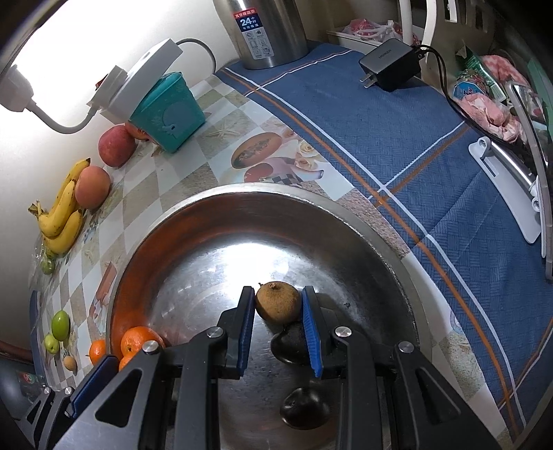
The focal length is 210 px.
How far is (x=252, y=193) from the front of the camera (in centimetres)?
13.1

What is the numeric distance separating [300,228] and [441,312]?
0.359 ft

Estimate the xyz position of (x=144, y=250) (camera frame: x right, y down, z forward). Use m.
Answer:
(-0.108, 0.011, 0.150)

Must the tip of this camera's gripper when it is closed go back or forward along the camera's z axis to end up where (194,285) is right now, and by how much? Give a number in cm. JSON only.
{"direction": "forward", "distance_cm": 2.7}

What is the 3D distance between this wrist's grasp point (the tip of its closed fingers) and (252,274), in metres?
0.027

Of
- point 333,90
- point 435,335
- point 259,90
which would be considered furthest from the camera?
point 259,90

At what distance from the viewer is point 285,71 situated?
0.243 meters

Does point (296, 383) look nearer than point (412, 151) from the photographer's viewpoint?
Yes

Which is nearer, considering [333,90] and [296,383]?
[296,383]

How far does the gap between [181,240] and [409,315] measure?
0.528 ft

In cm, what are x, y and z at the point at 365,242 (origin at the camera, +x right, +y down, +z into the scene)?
(4.5, 0.2, 9.9)

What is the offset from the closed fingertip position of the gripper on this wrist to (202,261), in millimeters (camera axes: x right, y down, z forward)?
(-59, -18, 30)

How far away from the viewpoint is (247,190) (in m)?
0.132

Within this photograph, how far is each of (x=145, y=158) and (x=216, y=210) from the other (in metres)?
0.217

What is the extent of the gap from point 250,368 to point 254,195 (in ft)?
0.375

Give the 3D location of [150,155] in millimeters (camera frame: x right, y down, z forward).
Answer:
(-184, -120, 256)

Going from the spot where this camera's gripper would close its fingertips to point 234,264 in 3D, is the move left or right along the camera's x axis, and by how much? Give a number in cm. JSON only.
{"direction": "left", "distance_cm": 3.1}

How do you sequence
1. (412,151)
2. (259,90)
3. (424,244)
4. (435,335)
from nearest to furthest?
(435,335)
(424,244)
(412,151)
(259,90)

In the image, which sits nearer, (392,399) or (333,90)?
(392,399)

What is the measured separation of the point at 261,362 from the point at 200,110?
0.283 metres

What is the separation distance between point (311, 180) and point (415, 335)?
128 millimetres

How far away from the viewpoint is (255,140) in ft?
0.637

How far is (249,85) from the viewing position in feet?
0.822

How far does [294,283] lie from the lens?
0.134m

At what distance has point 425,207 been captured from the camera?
0.410 ft

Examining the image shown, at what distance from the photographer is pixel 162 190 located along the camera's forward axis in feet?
0.688

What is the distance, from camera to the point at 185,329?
14.5cm
